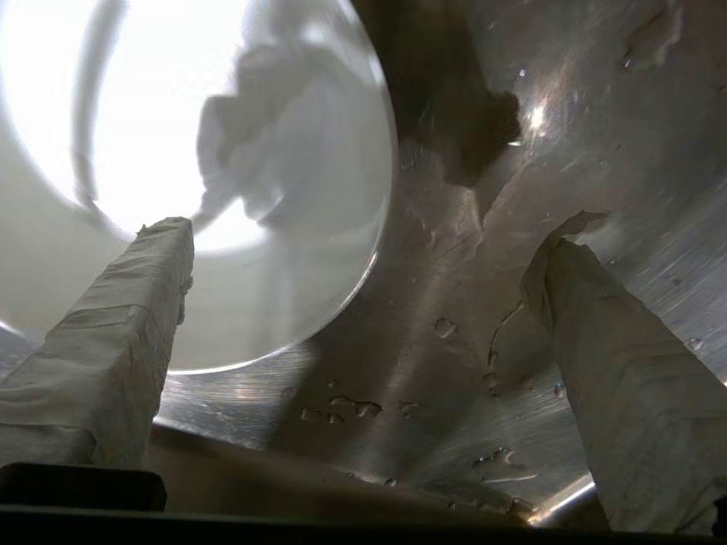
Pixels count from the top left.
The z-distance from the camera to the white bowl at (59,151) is 141 millimetres.
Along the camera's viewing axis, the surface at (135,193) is 154 millimetres out.
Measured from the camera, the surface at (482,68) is 137 millimetres away.
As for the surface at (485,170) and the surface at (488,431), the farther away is the surface at (488,431).
